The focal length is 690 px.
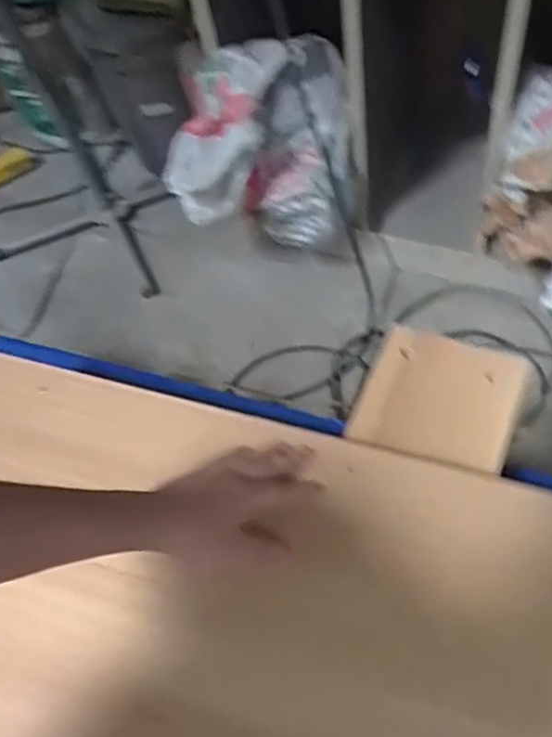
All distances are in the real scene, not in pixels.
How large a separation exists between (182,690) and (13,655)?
0.474 ft

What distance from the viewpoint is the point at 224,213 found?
1492 millimetres

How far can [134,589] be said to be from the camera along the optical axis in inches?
22.92

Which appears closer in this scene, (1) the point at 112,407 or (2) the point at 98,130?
(1) the point at 112,407

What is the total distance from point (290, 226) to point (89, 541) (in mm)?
1112

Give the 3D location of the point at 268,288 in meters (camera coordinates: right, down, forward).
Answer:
(-0.009, -0.180, 1.642)

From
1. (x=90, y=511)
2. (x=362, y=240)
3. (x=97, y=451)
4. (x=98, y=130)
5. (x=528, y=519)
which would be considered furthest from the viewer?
(x=98, y=130)

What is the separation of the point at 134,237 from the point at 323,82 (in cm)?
68.8

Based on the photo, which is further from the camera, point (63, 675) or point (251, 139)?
point (251, 139)

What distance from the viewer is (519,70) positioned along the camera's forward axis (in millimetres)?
1141

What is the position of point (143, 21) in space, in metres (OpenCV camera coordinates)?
(-0.289, -0.784, 1.740)

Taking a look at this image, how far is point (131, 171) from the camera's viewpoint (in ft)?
6.154

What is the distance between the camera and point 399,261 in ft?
4.970

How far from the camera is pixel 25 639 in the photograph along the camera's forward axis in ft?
1.898

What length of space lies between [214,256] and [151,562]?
4.041 feet

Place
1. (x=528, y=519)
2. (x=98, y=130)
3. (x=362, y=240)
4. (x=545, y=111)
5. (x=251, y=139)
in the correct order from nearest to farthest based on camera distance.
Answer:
(x=528, y=519)
(x=545, y=111)
(x=251, y=139)
(x=362, y=240)
(x=98, y=130)

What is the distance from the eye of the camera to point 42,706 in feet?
1.805

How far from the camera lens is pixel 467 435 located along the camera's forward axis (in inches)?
28.01

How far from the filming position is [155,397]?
695mm

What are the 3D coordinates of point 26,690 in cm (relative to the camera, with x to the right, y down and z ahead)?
(-19.8, 25.9, 55.8)

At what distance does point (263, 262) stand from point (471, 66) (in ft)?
2.036

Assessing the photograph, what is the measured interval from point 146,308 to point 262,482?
1.172m

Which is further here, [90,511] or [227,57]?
[227,57]
